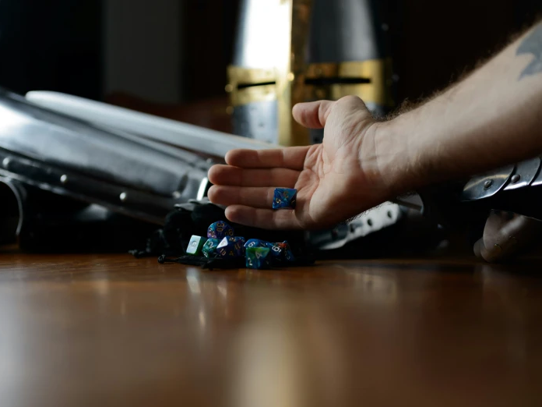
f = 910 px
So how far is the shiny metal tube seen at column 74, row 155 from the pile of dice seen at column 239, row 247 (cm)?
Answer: 32.4 cm
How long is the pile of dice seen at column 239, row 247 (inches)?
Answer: 4.4 in
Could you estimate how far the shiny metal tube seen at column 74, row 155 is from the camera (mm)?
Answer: 1178 mm
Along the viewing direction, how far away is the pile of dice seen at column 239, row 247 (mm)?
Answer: 961 mm
